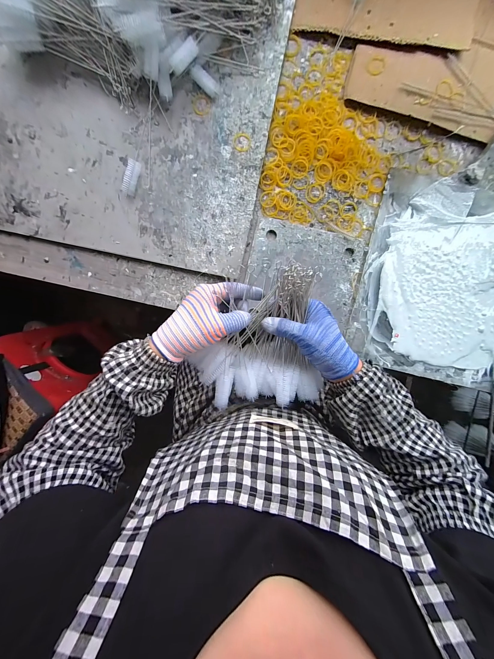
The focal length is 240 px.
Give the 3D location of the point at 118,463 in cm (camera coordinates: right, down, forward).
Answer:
(-17.2, 17.9, 31.6)

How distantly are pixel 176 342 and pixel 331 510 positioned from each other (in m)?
0.228

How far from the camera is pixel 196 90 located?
382 millimetres

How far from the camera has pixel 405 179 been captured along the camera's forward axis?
40.2 cm

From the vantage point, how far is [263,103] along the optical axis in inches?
15.16

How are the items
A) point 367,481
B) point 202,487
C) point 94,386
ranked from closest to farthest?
1. point 202,487
2. point 367,481
3. point 94,386

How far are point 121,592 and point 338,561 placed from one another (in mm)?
160

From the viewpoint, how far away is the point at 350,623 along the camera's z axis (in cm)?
15.7

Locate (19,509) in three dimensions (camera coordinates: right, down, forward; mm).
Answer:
(-231, 183, 240)

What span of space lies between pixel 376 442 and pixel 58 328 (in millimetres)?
997

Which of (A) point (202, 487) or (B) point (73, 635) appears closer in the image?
(B) point (73, 635)

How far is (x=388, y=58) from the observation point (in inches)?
14.90

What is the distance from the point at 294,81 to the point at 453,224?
0.360m

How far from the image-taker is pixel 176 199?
15.77 inches

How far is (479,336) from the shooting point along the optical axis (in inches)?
16.51

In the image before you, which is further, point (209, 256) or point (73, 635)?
point (209, 256)

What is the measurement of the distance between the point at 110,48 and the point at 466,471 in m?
0.763

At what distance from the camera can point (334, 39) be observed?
37.8 cm

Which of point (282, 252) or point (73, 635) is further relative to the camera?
point (282, 252)

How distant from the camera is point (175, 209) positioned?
1.319 ft

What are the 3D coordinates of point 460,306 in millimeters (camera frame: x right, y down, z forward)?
(378, -41, 418)

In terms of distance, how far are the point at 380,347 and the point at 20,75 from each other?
741 millimetres

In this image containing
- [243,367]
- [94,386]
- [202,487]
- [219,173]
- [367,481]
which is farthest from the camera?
[219,173]
